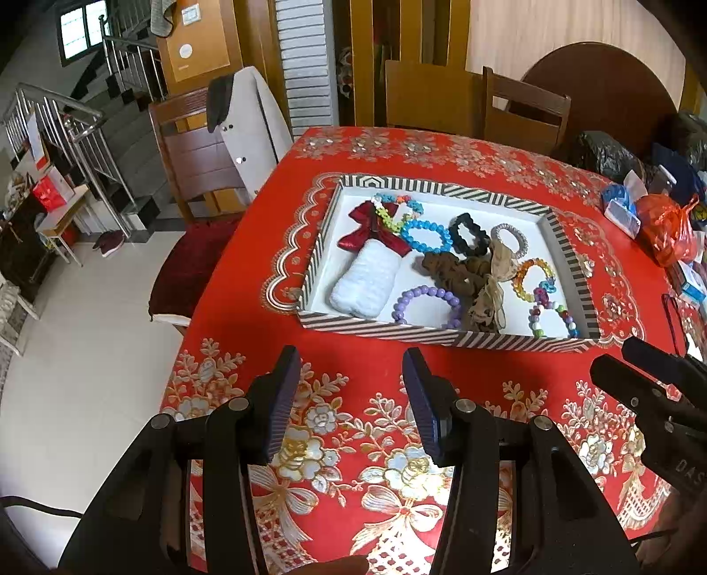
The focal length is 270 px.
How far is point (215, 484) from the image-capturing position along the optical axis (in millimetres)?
46

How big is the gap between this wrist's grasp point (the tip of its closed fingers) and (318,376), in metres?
0.118

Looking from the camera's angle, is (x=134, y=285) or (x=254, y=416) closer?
(x=254, y=416)

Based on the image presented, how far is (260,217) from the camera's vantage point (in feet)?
1.215

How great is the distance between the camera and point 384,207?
1.132 ft

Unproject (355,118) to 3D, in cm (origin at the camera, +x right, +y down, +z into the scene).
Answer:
(2.3, -68.9, 94.7)

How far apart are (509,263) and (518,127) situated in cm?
83.6

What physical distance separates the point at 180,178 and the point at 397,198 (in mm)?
818

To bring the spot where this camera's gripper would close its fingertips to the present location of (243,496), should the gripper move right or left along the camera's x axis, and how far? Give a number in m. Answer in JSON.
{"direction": "left", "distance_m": 0.024}

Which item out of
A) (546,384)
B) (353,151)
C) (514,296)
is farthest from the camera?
(353,151)

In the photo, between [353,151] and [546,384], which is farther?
[353,151]

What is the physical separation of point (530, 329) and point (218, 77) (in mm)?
984

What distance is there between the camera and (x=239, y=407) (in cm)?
7.4

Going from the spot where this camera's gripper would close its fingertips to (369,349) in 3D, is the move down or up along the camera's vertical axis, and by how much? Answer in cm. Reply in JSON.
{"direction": "down", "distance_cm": 2.1}

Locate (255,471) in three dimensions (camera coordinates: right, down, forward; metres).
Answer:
(-0.080, 0.155, 0.184)

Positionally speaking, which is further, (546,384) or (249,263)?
(249,263)

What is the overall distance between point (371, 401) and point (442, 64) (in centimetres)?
111.1

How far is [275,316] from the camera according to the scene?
0.274m

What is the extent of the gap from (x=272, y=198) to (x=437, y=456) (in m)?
0.411

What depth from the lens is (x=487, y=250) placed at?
11.84 inches

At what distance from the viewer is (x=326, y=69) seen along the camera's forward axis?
30.58 inches

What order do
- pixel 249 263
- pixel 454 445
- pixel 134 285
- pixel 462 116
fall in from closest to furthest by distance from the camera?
pixel 454 445 → pixel 249 263 → pixel 462 116 → pixel 134 285

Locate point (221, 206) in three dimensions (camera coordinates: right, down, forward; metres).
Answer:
(-0.682, -0.440, 1.280)

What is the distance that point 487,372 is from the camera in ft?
0.753

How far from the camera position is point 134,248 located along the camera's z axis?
59.08 inches

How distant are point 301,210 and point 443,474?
361mm

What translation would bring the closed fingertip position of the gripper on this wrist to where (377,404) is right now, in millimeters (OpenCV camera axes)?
(23, 64, 89)
